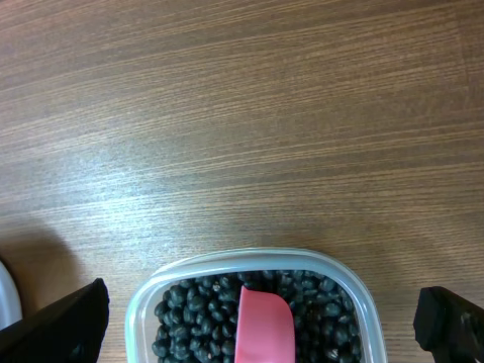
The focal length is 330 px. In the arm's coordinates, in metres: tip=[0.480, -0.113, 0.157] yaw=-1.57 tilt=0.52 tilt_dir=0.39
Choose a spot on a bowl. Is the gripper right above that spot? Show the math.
Bowl: at (235, 261)
Going straight down, the gripper lands at: (304, 249)
Offset right in the picture ≈ -0.042 m
Offset up in the picture ≈ -0.010 m
Picture right, in the arm's axes = (cos(yaw), sin(yaw)) = (cos(-1.57), sin(-1.57)) = (0.001, -1.000)
Picture up, in the arm's axes = (-sin(yaw), cos(yaw)) = (1.000, 0.001)
Move = offset right × picture right + offset up × picture up = -0.042 × (0.001, -1.000) + (-0.010) × (1.000, 0.001) = (-0.010, 0.042) m
Goal = tip + move = (0.480, -0.113) + (-0.010, 0.042) = (0.470, -0.071) m
Length of the move = √((-0.010)² + 0.042²) = 0.043 m
Lined up (within 0.02 m)? 0.043 ≥ 0.02, so no
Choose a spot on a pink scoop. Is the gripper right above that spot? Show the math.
Pink scoop: at (265, 344)
Going straight down, the gripper lands at: (304, 249)
Offset right in the picture ≈ -0.022 m
Offset up in the picture ≈ -0.054 m
Picture right, in the arm's axes = (cos(yaw), sin(yaw)) = (cos(-1.57), sin(-1.57)) = (0.001, -1.000)
Picture up, in the arm's axes = (-sin(yaw), cos(yaw)) = (1.000, 0.001)
Move = offset right × picture right + offset up × picture up = -0.022 × (0.001, -1.000) + (-0.054) × (1.000, 0.001) = (-0.054, 0.022) m
Goal = tip + move = (0.480, -0.113) + (-0.054, 0.022) = (0.426, -0.091) m
Length of the move = √((-0.054)² + 0.022²) = 0.058 m
Lined up (within 0.02 m)? 0.058 ≥ 0.02, so no
